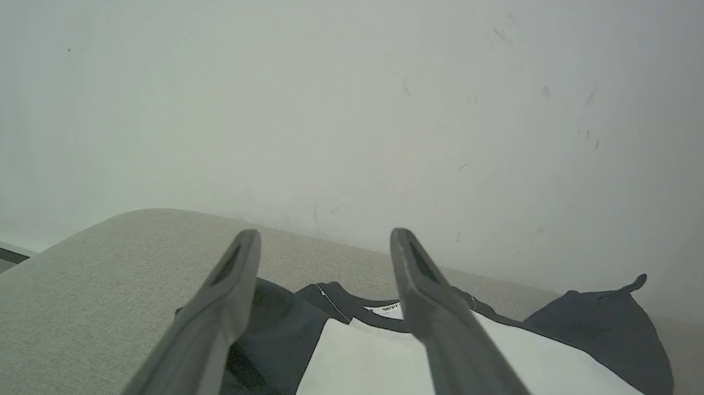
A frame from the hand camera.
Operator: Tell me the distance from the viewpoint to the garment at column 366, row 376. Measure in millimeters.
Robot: Looks like 239 millimeters.
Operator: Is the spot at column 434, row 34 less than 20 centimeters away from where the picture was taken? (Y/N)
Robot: N
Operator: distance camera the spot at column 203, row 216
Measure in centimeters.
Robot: Approximately 52.3 centimeters.
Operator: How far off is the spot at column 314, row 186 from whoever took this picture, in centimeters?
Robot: Depth: 61.2 centimeters.
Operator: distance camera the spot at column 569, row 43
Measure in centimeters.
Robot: That's 46.3 centimeters.
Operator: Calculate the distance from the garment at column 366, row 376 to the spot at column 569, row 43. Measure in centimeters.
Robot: It's about 50.1 centimeters.
